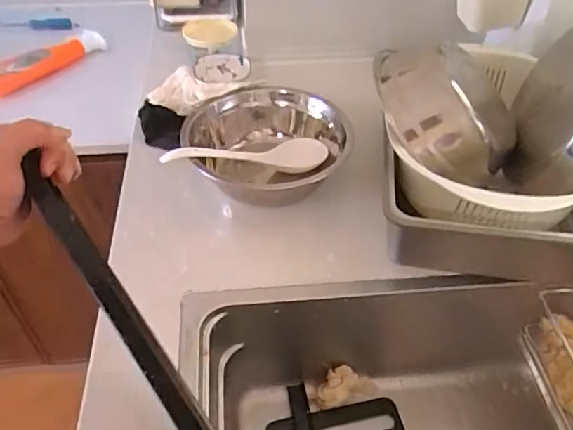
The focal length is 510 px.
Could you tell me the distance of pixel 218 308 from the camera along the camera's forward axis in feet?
1.782

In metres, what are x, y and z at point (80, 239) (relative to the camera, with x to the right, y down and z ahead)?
(-0.181, 0.021, 0.449)

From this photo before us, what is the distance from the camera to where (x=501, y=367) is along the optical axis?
67.4 cm

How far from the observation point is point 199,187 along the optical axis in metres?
0.660

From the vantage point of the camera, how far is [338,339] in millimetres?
617

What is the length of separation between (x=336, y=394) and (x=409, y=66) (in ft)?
1.299

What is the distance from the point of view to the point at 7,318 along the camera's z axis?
1200 mm

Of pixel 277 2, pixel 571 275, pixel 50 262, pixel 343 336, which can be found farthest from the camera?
pixel 50 262

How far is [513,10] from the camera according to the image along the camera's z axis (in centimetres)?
71.1

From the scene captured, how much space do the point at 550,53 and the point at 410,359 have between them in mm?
395

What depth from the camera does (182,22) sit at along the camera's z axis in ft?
3.014

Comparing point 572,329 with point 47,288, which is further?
point 47,288

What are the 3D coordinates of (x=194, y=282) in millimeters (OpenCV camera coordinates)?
(-101, 74, 567)

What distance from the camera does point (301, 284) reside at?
1.860 feet

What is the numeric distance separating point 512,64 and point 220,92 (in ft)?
1.254

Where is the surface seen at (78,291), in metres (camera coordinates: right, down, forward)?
(-0.484, 0.177, 1.192)

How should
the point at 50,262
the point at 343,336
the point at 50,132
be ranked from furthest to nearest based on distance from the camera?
the point at 50,262 → the point at 343,336 → the point at 50,132

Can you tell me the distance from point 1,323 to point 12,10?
0.702m

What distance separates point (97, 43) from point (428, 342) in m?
0.865

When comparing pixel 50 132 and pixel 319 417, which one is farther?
pixel 319 417

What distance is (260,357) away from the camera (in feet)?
2.021

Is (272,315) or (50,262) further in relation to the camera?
(50,262)

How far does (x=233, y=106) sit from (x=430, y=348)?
1.318ft
